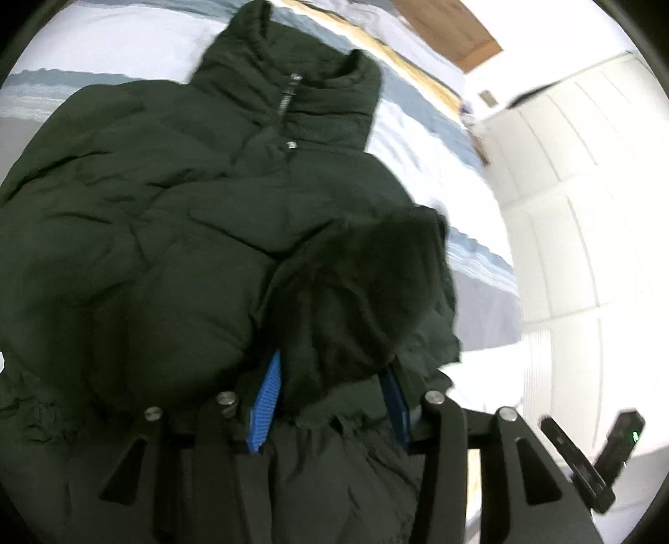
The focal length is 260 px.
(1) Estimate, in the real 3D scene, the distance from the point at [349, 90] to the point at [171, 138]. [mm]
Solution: roughly 227 millimeters
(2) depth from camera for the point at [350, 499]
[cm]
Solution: roughly 15.8 centimeters
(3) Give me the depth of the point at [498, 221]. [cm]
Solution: roughly 73.3 centimeters
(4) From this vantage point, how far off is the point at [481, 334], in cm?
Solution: roughly 45.7 centimeters
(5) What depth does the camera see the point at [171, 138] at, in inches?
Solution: roughly 7.0 inches
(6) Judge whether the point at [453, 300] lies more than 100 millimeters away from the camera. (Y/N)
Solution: Y
